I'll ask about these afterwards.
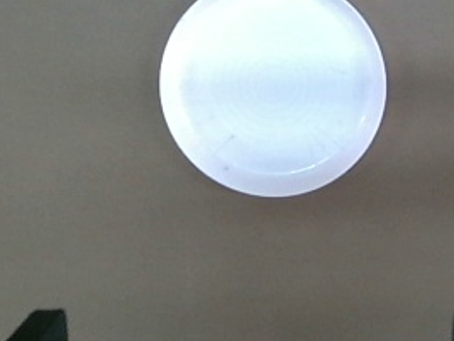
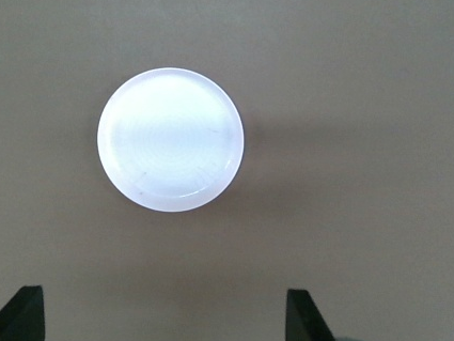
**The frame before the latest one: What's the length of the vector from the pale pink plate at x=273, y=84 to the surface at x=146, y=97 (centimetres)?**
I'd say 10.9cm.

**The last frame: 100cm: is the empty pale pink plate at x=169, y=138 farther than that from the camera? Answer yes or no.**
No.

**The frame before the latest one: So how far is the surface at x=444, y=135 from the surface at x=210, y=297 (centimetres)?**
Roughly 25.2cm.

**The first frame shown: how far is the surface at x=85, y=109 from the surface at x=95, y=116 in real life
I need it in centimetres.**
Estimated: 1.0cm.

